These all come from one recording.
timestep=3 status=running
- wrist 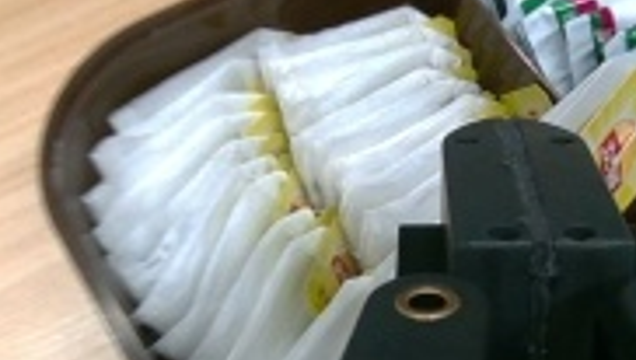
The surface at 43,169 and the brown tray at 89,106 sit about 2.3 cm from each other.
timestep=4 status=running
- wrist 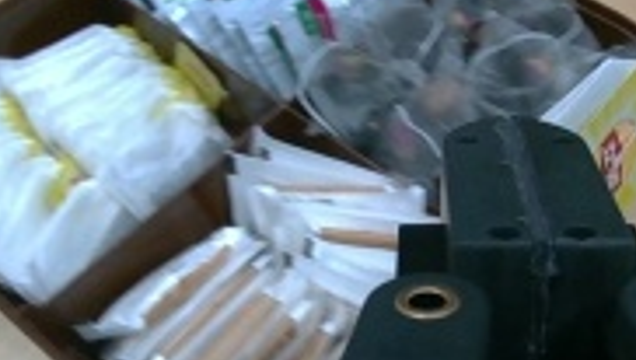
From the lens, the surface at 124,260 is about 29.5 cm away.
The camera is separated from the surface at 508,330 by 8.5 cm.
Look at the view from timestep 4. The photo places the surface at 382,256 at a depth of 27.2 cm.
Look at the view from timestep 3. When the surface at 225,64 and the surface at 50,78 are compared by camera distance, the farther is the surface at 50,78.
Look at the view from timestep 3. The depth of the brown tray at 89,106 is 20.6 cm.
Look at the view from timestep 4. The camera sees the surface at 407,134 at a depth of 29.1 cm.
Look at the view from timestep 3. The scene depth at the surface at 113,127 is 21.7 cm.
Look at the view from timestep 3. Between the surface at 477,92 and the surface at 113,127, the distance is 10.4 cm.
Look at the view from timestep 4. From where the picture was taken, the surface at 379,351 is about 7.0 cm away.
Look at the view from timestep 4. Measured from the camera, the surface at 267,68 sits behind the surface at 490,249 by 26.1 cm.
